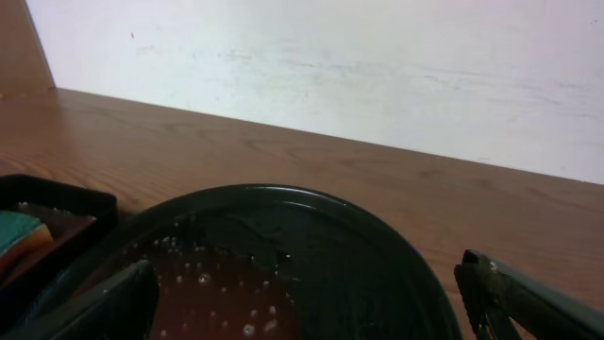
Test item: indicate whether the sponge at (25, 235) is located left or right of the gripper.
left

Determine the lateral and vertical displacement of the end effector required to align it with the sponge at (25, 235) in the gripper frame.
left by 28.8 centimetres, down by 12.5 centimetres

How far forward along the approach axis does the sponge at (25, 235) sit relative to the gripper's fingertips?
approx. 18.6 centimetres

